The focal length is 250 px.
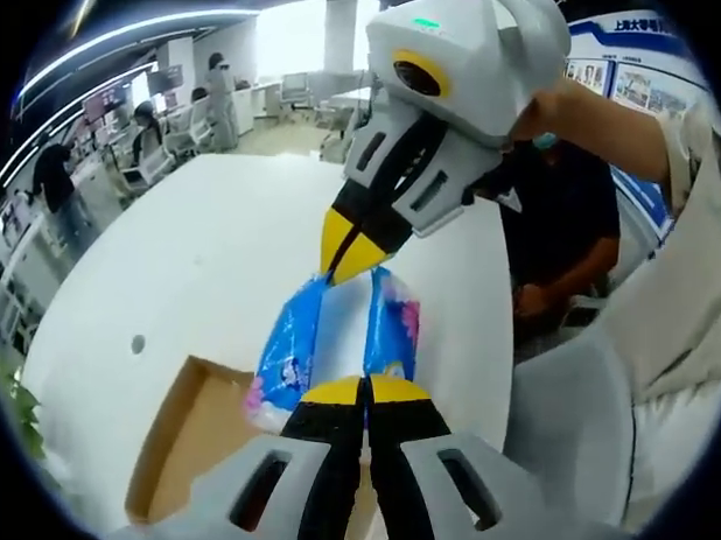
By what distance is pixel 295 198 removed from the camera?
574 millimetres

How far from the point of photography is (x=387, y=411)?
0.072m

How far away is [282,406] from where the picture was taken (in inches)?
4.51

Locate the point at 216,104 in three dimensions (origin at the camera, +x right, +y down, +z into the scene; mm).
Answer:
(-1889, -2130, 2243)

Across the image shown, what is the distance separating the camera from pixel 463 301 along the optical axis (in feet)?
1.275

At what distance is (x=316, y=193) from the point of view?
23.33 inches

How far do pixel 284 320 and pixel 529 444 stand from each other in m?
0.366

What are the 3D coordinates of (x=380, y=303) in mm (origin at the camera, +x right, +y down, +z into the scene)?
(13, 22, 159)

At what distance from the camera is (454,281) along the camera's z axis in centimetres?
41.8

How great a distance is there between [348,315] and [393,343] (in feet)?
0.113

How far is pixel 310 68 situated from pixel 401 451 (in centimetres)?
520.3

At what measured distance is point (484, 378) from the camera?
29.8 cm

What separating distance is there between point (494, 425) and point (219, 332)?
1.389ft

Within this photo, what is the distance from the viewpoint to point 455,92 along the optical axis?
0.231 ft

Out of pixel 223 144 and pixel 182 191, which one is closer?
pixel 182 191

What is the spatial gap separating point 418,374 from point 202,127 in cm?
327.7

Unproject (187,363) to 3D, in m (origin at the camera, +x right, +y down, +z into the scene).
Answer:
(-0.229, 0.124, 0.248)

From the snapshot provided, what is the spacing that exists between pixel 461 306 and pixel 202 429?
0.425 metres

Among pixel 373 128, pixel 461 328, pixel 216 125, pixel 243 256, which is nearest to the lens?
pixel 373 128

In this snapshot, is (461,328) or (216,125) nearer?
(461,328)

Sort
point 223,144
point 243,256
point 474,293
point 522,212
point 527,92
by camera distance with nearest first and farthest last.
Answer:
point 527,92, point 474,293, point 243,256, point 522,212, point 223,144

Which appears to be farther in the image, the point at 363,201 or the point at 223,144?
the point at 223,144

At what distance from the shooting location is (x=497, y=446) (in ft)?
0.748
